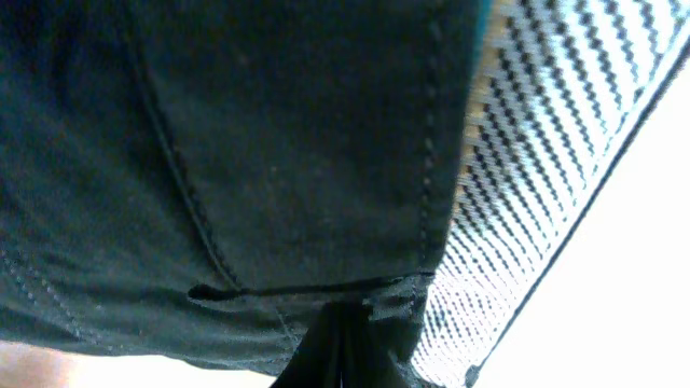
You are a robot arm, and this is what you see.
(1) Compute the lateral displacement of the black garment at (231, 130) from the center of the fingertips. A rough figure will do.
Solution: From here, 2 cm to the left.
